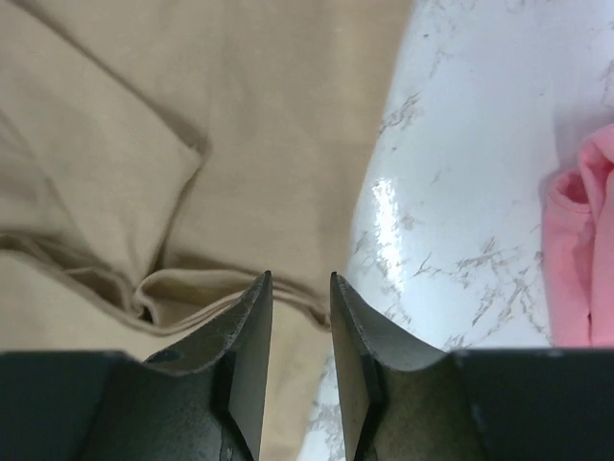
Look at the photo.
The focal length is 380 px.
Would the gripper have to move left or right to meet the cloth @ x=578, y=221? Right.
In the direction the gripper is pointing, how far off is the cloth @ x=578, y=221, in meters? 0.04 meters.
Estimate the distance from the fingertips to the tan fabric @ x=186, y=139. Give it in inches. 4 inches.
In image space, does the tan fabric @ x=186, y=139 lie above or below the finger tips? Above.
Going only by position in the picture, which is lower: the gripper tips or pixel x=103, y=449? Pixel x=103, y=449.
